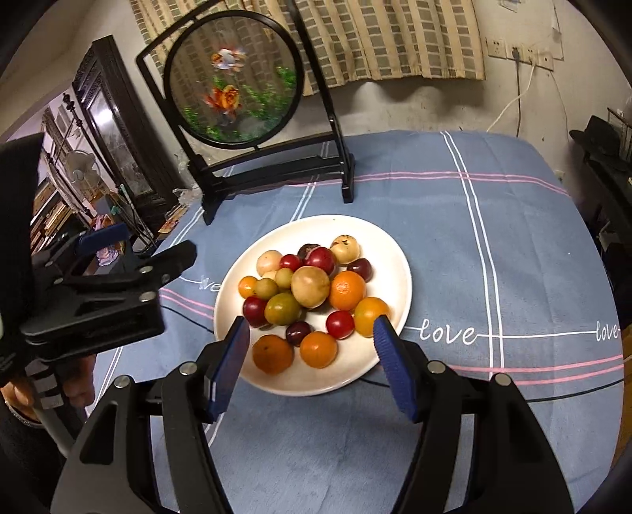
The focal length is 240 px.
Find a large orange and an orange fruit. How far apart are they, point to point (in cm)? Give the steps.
Large orange: pixel (371, 307), depth ≈ 23.8 cm
Orange fruit: pixel (347, 290), depth ≈ 25.8 cm
Offset in the image plane ≈ 2.8 cm
Depth offset = 25.8 − 23.8 = 2.0 cm
Distance = √(offset in the image plane² + depth offset²) = √(2.8² + 2.0²) = 3.4 cm
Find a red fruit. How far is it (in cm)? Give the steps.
Position in the image: (339, 324)
Opposite edges: (340, 310), (340, 339)
Size in pixels = 339 − 310 = 29 px
Actual size ≈ 3.1 cm
Depth = focal length × actual size ÷ size in pixels = 240 × 3.1 ÷ 29 = 25.7 cm
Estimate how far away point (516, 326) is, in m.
0.190
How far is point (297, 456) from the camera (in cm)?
18.9
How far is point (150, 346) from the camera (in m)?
0.342
